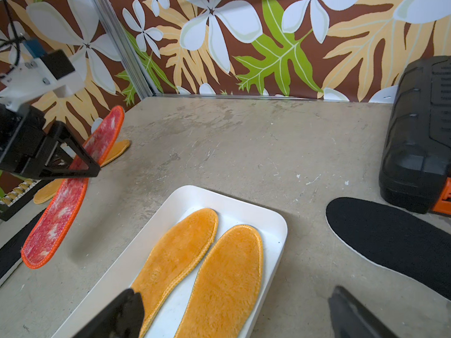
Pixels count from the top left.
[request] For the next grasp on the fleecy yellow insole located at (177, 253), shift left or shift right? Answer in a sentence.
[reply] I'd say left.
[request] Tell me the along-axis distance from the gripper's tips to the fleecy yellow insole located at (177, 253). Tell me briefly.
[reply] Around 15.2 centimeters forward.
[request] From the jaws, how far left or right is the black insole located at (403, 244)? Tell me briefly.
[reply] For the black insole located at (403, 244): 19.3 centimeters right.
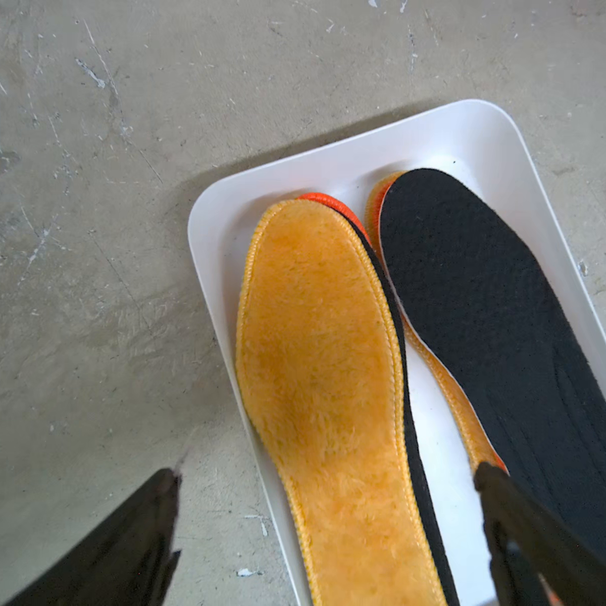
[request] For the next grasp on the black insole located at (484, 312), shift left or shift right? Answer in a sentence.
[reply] I'd say right.
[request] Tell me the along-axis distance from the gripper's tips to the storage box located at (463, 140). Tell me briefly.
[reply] Around 17.5 centimeters forward.
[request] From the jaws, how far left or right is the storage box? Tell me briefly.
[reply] For the storage box: 8.3 centimeters right.
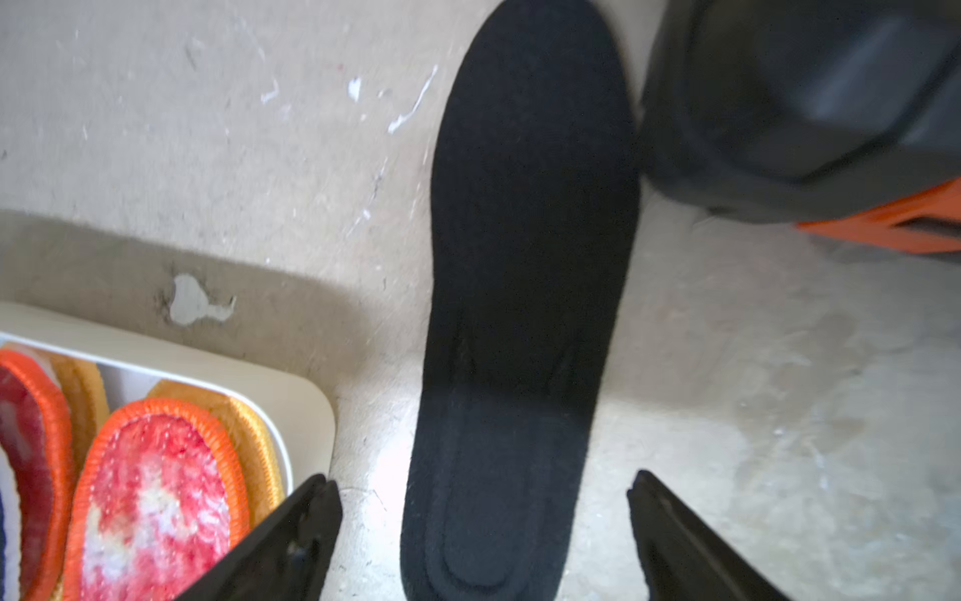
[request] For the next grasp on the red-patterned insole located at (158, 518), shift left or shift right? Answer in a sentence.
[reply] I'd say left.
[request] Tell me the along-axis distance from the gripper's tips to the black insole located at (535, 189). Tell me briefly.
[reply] Around 7.1 centimeters forward.
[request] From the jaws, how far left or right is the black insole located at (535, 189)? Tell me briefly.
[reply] For the black insole located at (535, 189): 2.1 centimeters right.
